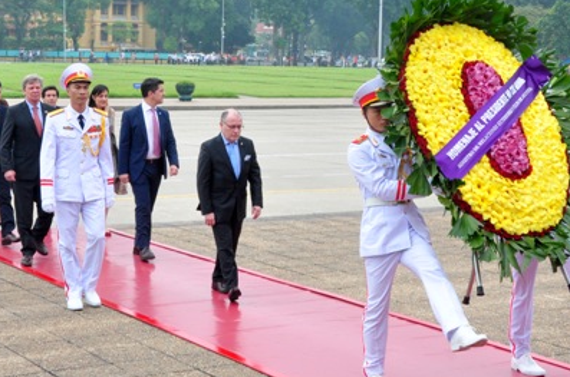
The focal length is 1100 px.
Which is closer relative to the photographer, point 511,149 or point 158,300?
point 511,149

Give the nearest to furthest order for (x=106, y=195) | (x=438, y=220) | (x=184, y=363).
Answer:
1. (x=184, y=363)
2. (x=106, y=195)
3. (x=438, y=220)

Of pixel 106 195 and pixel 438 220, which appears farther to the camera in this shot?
pixel 438 220

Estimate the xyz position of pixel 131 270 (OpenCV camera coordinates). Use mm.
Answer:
(-1472, 781, 10775)

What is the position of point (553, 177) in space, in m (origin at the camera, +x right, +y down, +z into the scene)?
(1.54, -0.06, 6.25)

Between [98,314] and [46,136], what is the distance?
1500 mm

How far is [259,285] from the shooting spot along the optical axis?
32.7 ft

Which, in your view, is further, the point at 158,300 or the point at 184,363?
the point at 158,300

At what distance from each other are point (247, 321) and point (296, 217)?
5836mm

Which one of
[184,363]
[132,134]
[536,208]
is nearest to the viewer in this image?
[536,208]

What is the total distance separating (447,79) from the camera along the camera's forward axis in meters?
6.13

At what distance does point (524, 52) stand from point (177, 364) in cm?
303

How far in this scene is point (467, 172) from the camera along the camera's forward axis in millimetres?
5989

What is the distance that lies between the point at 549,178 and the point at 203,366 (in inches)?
102

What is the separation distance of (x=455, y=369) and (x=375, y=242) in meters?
1.31

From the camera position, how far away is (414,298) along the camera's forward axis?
948 centimetres

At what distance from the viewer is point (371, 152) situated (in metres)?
6.40

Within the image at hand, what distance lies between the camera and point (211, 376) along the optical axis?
707 centimetres

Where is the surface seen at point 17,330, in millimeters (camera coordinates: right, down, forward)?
(-1959, 1040, 8326)

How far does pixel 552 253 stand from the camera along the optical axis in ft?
19.8

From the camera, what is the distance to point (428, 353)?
7622 mm

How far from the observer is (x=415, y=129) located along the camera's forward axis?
6019 millimetres

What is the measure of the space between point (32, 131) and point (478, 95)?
6.07 meters
